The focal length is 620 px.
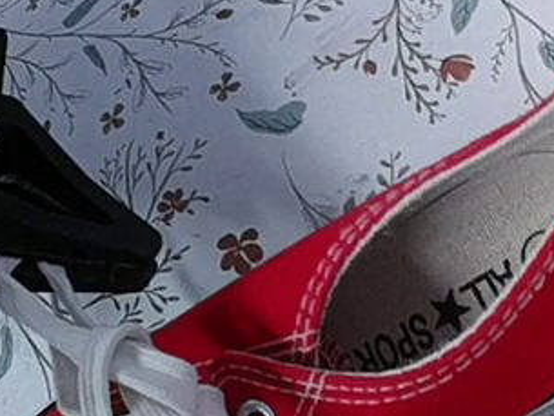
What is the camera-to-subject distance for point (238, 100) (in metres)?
0.228

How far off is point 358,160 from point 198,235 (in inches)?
2.38

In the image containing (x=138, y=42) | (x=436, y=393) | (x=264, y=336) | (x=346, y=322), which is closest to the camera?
(x=436, y=393)

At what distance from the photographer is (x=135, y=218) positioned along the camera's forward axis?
0.171 meters

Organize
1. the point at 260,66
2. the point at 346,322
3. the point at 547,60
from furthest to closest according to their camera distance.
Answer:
1. the point at 260,66
2. the point at 547,60
3. the point at 346,322

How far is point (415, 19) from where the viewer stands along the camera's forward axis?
0.209 metres

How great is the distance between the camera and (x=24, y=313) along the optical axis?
5.44 inches

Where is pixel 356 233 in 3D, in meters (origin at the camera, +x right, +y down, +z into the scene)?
(0.016, 0.005, 0.122)

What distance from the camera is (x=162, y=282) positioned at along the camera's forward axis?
211 millimetres

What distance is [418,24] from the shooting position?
0.207 meters

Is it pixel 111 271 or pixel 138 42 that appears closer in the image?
pixel 111 271

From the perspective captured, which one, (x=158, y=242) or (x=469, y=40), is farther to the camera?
(x=469, y=40)

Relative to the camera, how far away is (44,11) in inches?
12.44

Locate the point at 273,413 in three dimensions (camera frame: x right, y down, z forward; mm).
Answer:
(-1, 41, 120)

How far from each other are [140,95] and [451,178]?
168 mm

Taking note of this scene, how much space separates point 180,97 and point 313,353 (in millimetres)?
147

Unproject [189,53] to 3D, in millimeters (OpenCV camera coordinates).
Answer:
(-36, -64, 249)

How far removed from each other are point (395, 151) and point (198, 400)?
0.111m

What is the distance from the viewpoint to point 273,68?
22.7 centimetres

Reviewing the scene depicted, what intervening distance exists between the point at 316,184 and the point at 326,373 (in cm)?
9.4

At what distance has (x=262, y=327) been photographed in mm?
130

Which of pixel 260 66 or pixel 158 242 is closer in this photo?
pixel 158 242

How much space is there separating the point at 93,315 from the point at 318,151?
10.1cm
